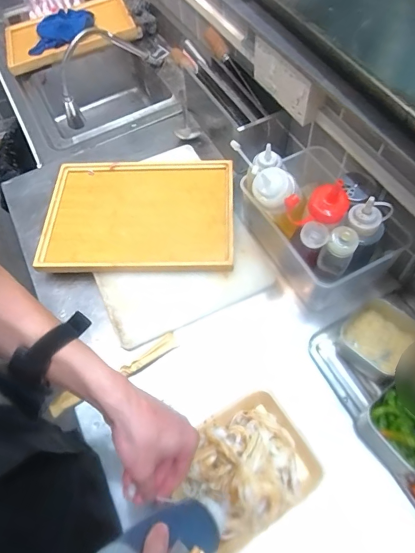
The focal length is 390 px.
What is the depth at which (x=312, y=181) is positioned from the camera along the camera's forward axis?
2.781 feet

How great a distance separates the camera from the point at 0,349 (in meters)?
0.39

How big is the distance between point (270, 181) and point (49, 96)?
37.39 inches

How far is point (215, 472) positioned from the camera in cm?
55.5

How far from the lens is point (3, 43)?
1.24 meters

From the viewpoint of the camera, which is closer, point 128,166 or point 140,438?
point 140,438

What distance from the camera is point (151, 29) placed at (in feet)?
4.05

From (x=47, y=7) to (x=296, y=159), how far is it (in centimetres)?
117.1

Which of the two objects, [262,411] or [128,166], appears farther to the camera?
[128,166]

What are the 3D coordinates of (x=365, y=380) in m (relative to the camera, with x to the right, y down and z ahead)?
(0.254, 0.167, 0.635)

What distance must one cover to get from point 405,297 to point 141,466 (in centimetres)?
52.3

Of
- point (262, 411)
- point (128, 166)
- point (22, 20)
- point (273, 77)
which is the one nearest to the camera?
point (262, 411)

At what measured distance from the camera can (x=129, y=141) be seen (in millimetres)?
986

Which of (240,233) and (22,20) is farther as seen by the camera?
(22,20)

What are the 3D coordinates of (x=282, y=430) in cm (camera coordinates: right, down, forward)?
(11.4, 23.6, 60.4)

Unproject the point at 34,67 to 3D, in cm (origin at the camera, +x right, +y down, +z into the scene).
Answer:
(-50.7, -61.1, 115.5)

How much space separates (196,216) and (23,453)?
56.3cm

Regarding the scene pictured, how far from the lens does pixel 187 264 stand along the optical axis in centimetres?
73.7

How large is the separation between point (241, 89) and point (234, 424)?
0.72 meters

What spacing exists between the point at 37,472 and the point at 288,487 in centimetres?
37.5

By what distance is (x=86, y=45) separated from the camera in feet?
3.72

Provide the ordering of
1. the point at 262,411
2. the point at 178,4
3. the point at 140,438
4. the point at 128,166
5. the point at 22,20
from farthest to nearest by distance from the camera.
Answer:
the point at 22,20, the point at 178,4, the point at 128,166, the point at 262,411, the point at 140,438

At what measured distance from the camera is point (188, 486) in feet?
1.84
